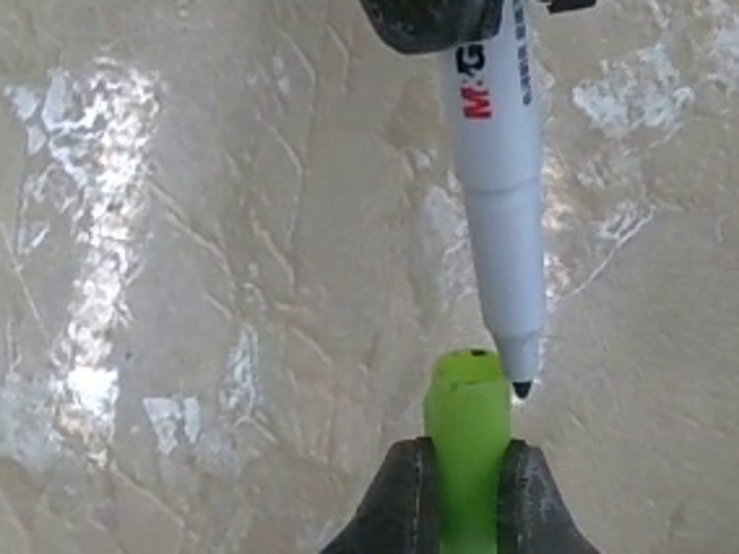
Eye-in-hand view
Pick the nearer of the spot at pixel (37, 310) and the marker at (498, 240). Use a full sentence.
Between the spot at pixel (37, 310) and the marker at (498, 240), the lens is nearest to the marker at (498, 240).

For this image, determine the depth of the green cap at (464, 446). Use a full sentence.
The green cap at (464, 446) sits 13.6 cm from the camera.

How far does the camera sit from the spot at pixel (217, 165)? Use a full sentence.
Relative to the camera, the spot at pixel (217, 165) sits at a depth of 18.9 cm.

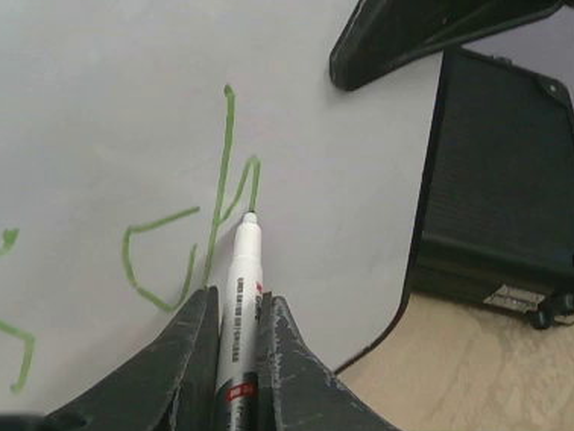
Pick the nearer of the white marker at (245, 249) and the spot at pixel (119, 59). Use a full sentence.
Between the white marker at (245, 249) and the spot at pixel (119, 59), the lens is nearest to the spot at pixel (119, 59).

For this image, determine the depth of the spot at pixel (453, 313). Use a full sentence.
The spot at pixel (453, 313) sits 40.5 cm from the camera.

How far does the camera sit from the spot at pixel (397, 82)? Use a full sentence.
Relative to the camera, the spot at pixel (397, 82) sits at a depth of 20.2 cm.

